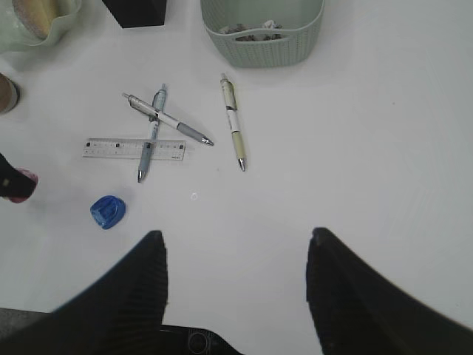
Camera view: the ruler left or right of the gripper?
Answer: left
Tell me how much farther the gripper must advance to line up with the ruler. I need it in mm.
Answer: 388
